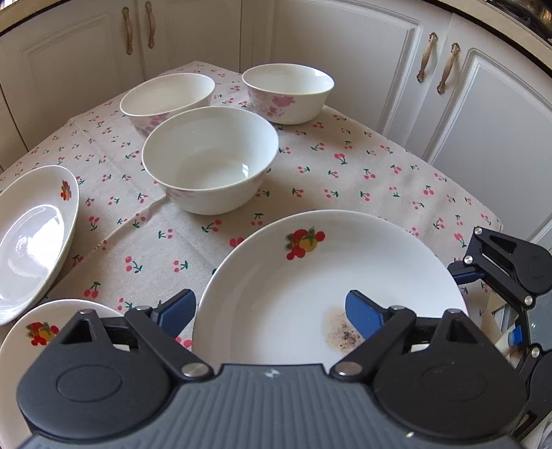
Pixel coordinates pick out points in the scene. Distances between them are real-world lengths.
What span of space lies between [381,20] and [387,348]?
0.706 metres

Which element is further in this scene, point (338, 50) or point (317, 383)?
point (338, 50)

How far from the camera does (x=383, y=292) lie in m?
0.169

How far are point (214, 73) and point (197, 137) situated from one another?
25.9 centimetres

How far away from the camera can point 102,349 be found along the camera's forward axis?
0.192 ft

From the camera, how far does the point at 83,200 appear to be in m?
0.216

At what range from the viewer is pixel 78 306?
0.119 meters

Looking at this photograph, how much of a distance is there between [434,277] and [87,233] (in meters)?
0.288

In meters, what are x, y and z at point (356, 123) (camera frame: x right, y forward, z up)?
(0.109, 0.322, 0.137)

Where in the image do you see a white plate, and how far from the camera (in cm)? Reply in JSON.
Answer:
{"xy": [310, 269], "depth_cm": 17.8}

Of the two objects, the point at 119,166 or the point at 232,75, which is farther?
the point at 232,75

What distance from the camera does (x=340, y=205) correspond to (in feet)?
0.761

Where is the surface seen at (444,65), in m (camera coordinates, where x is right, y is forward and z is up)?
(0.391, 0.424, 0.371)

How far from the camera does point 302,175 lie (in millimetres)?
252

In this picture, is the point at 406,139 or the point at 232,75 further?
the point at 406,139

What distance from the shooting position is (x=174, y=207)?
8.48 inches

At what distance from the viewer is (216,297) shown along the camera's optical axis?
14.0cm

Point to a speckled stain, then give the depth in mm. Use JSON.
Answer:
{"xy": [341, 332], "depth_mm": 158}

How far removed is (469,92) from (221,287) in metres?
0.656
